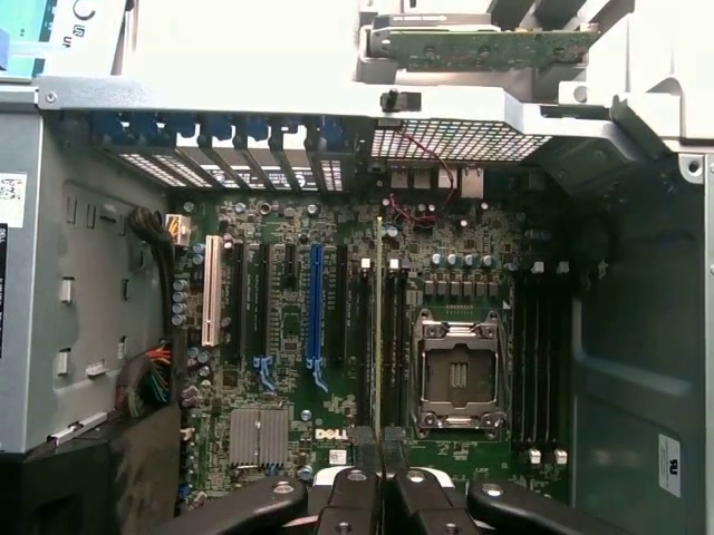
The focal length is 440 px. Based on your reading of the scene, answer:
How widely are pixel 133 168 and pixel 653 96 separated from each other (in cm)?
30.8

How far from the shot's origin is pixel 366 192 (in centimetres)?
35.8

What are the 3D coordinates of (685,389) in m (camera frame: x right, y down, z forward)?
(0.176, 0.062, 0.232)

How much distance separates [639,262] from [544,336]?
0.101 meters

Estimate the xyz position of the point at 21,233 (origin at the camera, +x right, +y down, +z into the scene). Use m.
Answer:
(-0.160, -0.019, 0.208)

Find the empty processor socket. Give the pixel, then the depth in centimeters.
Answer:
[457,375], 35.0 centimeters

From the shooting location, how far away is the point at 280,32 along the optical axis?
0.380m

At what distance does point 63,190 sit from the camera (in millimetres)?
227

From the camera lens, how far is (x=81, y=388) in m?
0.248

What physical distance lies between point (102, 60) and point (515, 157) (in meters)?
0.328

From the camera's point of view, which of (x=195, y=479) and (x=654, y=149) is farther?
(x=195, y=479)

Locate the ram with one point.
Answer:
(379, 333)

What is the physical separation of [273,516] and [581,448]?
330 millimetres

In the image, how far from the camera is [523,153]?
0.304 meters

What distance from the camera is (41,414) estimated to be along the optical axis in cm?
21.5

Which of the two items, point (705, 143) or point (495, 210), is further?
point (495, 210)

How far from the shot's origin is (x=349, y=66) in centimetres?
37.7

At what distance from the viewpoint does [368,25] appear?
36.6cm
